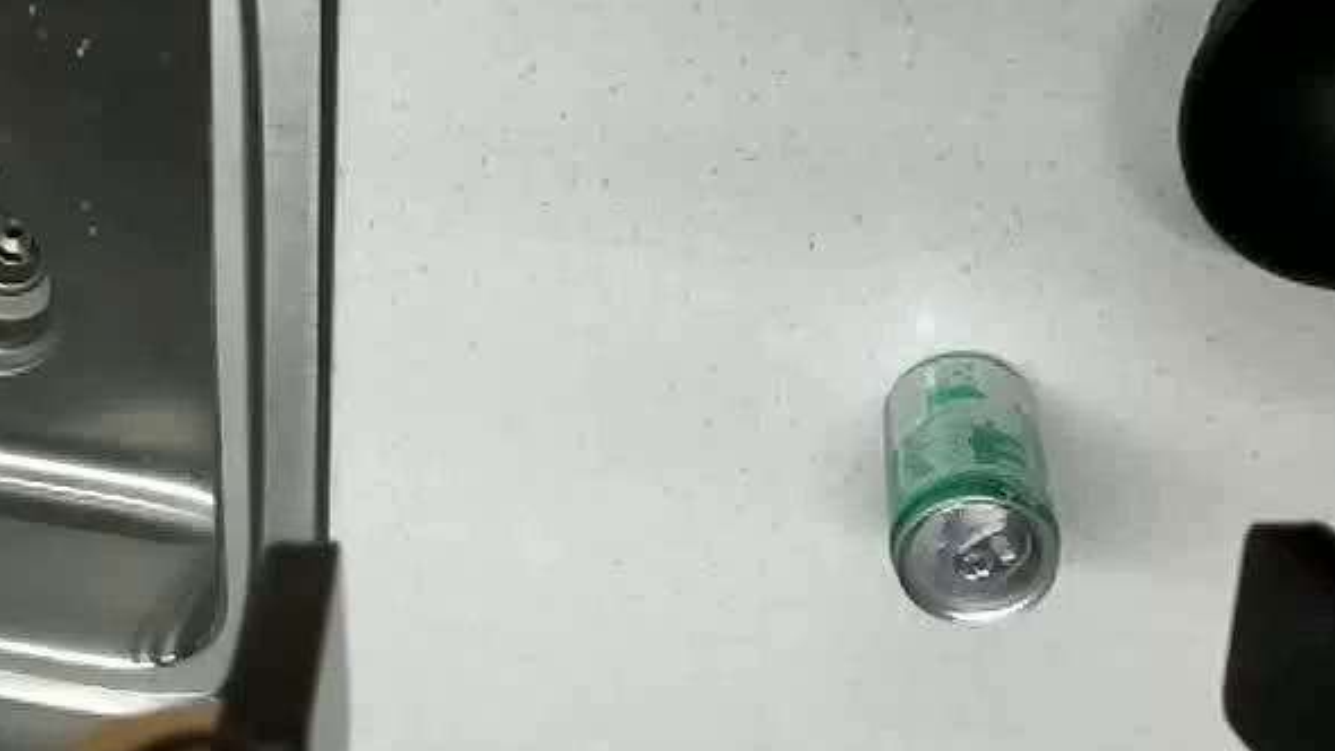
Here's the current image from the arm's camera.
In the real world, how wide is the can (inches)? 2 inches
